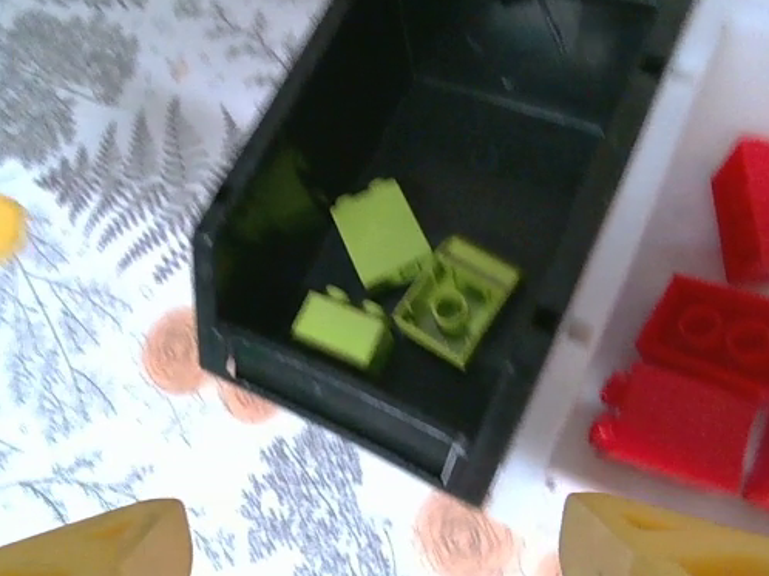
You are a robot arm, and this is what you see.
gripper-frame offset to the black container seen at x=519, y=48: right: 61 mm, up: 59 mm and forward: 192 mm
